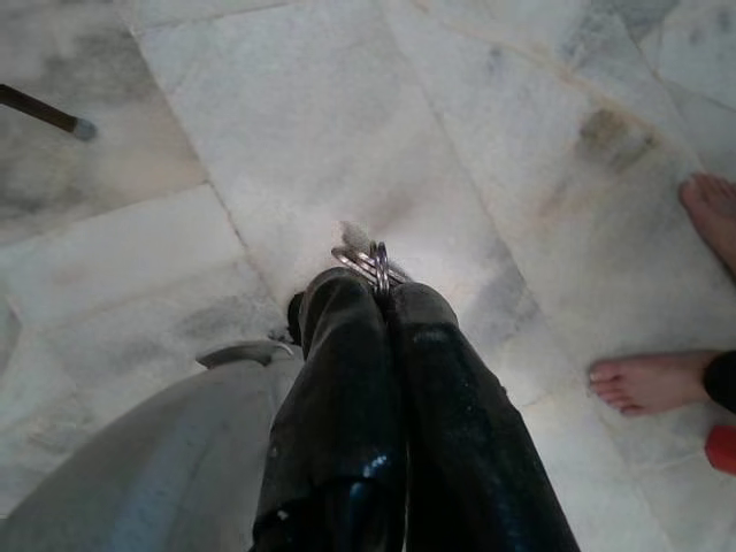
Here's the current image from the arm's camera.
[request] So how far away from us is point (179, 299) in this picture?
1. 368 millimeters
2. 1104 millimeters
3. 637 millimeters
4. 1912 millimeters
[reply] 3
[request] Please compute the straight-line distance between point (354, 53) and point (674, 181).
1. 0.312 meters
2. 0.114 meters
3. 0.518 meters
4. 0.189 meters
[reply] 3
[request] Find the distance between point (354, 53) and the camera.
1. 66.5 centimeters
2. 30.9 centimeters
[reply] 1
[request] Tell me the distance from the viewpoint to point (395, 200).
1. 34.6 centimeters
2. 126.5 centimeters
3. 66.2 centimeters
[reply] 3
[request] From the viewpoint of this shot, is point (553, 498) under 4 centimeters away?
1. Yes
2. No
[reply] 2
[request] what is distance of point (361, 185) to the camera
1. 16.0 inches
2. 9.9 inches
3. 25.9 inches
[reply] 3
